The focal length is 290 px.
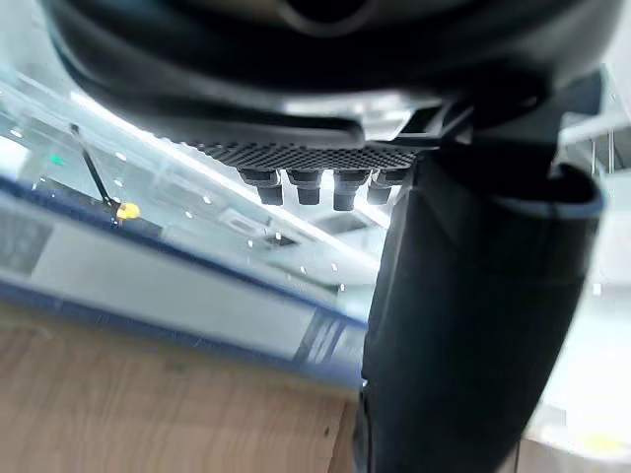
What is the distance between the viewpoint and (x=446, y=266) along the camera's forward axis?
5.0cm

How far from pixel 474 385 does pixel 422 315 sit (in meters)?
0.01

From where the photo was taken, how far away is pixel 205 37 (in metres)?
0.04

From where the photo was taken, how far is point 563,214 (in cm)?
4.3

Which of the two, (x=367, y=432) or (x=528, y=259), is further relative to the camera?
(x=367, y=432)

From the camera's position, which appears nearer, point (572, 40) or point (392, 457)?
point (572, 40)

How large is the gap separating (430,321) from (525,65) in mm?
42

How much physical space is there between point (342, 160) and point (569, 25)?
4.9 centimetres

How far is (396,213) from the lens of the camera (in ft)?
0.20

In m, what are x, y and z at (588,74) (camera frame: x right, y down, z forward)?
(0.041, -0.028, 0.045)

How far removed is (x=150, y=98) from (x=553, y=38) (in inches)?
2.38

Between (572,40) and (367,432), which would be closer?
(572,40)

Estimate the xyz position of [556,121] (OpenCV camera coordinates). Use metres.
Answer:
(0.037, -0.021, 0.047)

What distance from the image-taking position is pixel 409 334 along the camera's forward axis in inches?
2.22

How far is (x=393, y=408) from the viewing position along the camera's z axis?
2.39 inches

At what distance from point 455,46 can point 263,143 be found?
37 mm

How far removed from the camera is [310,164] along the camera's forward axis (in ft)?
0.27

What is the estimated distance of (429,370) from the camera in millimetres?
54

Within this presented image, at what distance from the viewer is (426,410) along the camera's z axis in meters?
0.06

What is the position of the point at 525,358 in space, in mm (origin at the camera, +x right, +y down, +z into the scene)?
(34, 18, 51)
